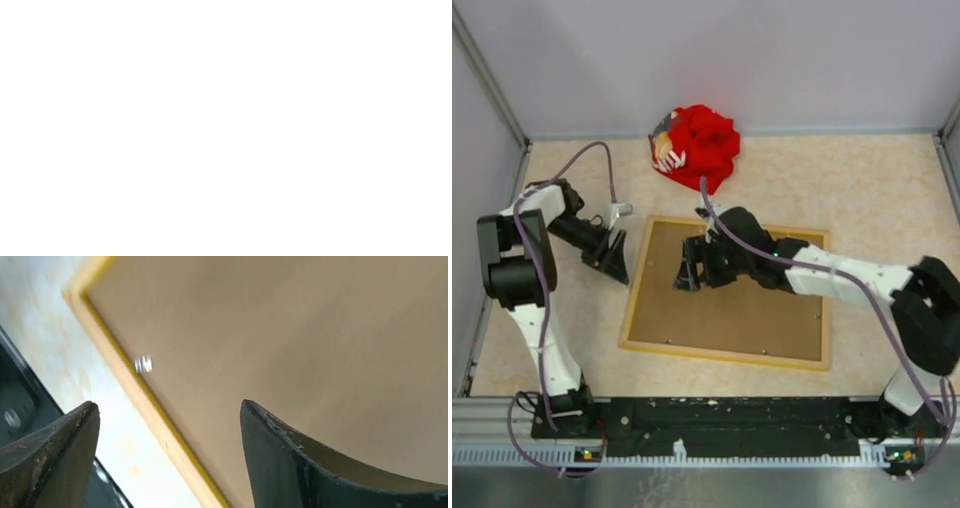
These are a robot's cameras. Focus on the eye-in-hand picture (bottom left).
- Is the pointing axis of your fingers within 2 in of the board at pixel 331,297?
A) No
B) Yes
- A)
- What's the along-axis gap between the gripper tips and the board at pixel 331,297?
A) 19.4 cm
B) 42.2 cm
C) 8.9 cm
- C)
